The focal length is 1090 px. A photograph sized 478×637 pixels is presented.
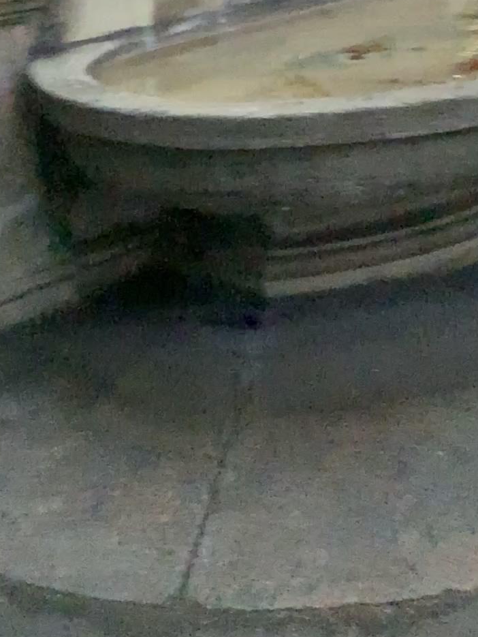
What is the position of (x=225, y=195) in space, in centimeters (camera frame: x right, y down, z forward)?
(-3, -31, 271)

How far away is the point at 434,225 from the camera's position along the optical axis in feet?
11.5

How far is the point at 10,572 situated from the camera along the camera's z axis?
2300 millimetres

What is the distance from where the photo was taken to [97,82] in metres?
3.25

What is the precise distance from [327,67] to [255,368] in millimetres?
1460

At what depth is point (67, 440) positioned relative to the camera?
108 inches

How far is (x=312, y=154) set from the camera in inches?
100

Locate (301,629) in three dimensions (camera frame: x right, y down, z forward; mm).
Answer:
(117, 575, 2128)

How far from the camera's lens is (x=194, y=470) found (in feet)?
8.51

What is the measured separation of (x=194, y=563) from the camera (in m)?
2.30

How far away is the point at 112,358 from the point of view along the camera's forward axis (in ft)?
10.2

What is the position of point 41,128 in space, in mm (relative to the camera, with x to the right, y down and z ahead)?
(-591, -564, 3204)

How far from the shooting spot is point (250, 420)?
2784 millimetres
